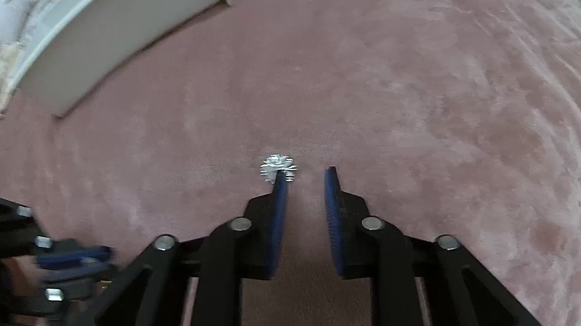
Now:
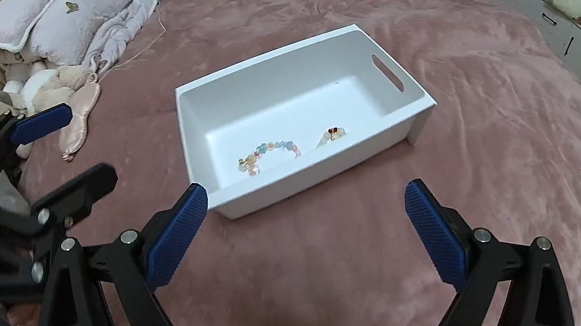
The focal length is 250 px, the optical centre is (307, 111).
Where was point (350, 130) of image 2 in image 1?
hidden
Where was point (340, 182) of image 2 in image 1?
[135, 57]
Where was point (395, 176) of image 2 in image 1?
[188, 38]
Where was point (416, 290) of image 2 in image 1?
[172, 195]
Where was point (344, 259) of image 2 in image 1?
[110, 140]
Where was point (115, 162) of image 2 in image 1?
[21, 102]
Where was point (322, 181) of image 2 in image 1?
[122, 61]
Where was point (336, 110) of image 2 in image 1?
out of view
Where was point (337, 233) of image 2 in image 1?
[113, 111]
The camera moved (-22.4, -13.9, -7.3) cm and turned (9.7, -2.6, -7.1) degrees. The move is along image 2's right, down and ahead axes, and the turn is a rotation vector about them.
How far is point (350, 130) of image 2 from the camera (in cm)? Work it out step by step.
In image 1: hidden, so can't triangulate
Depth ≈ 37.6 cm
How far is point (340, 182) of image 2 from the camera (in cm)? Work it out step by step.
In image 1: (135, 57)
Lens distortion: too large to triangulate
Depth ≈ 32.3 cm
